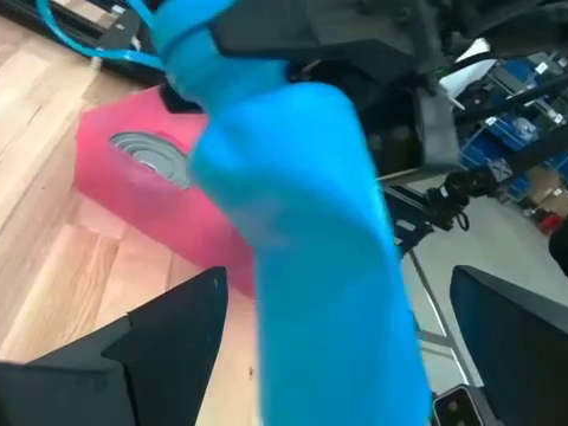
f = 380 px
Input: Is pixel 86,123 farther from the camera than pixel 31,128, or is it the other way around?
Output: pixel 31,128
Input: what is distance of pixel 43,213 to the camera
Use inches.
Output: 12.5 inches
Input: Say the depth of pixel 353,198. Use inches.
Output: 4.7 inches
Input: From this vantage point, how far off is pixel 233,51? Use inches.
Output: 4.9 inches
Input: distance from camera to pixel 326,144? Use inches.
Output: 4.7 inches
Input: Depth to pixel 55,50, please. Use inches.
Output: 19.4 inches
